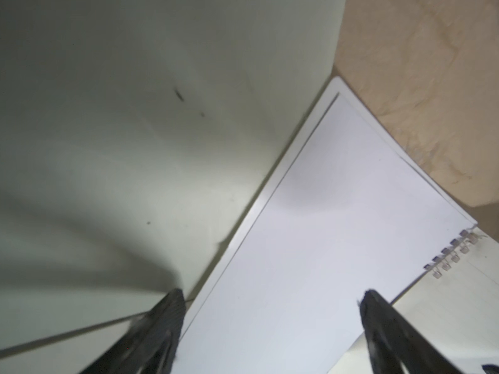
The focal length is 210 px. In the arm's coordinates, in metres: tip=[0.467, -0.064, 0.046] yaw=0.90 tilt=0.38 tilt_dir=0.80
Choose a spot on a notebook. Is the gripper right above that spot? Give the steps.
Notebook: pixel (351, 222)
Going straight down, the gripper lands at: (260, 259)
Offset right in the picture ~ 0.058 m
Offset up in the picture ~ 0.008 m
Picture right, in the arm's axes = (cos(yaw), sin(yaw)) = (cos(0.90), sin(0.90)) = (0.622, 0.783)
Picture up, in the arm's axes = (-sin(yaw), cos(yaw)) = (-0.783, 0.622)
Move = offset right * picture right + offset up * picture up = 0.058 * (0.622, 0.783) + 0.008 * (-0.783, 0.622) = (0.030, 0.050) m
New position = tip + move = (0.467, -0.064) + (0.030, 0.050) = (0.497, -0.014) m
Distance to move = sqrt(0.030**2 + 0.050**2) = 0.058 m
Lined up (within 0.02 m)? 0.058 >= 0.02, so no
